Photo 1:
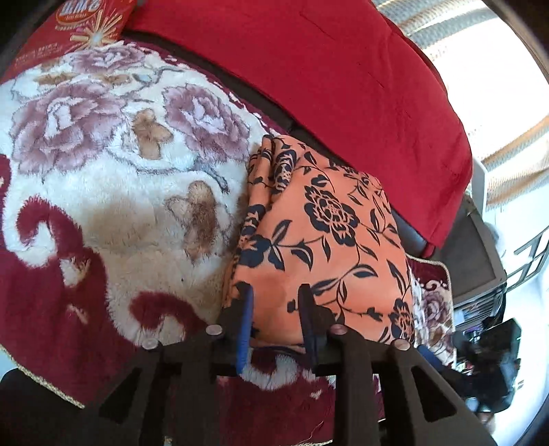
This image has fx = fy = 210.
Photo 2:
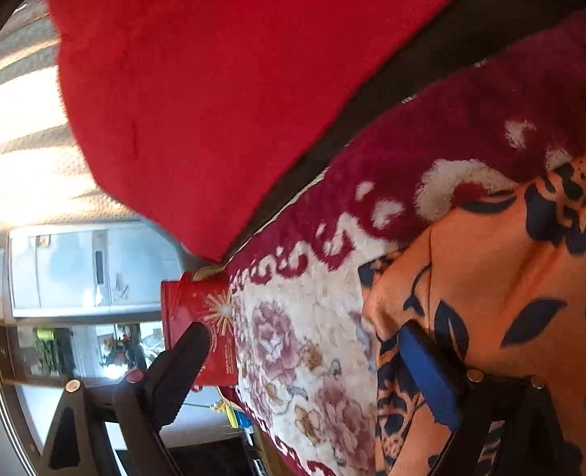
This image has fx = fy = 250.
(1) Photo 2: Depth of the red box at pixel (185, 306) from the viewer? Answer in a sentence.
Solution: The red box at pixel (185, 306) has a depth from the camera of 60.0 centimetres.
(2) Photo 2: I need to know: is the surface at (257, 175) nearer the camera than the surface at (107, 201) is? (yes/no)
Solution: yes
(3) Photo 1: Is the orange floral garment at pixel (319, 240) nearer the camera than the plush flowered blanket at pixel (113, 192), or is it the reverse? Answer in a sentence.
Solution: From the camera's viewpoint, the closer of the orange floral garment at pixel (319, 240) and the plush flowered blanket at pixel (113, 192) is the plush flowered blanket.
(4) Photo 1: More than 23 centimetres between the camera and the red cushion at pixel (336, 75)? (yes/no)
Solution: yes
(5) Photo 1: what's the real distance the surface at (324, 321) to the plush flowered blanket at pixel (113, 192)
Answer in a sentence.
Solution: In the real scene, the surface at (324, 321) and the plush flowered blanket at pixel (113, 192) are separated by 15.4 centimetres, point to point.
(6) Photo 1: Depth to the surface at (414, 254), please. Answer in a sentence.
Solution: Measured from the camera, the surface at (414, 254) is 71.8 centimetres away.
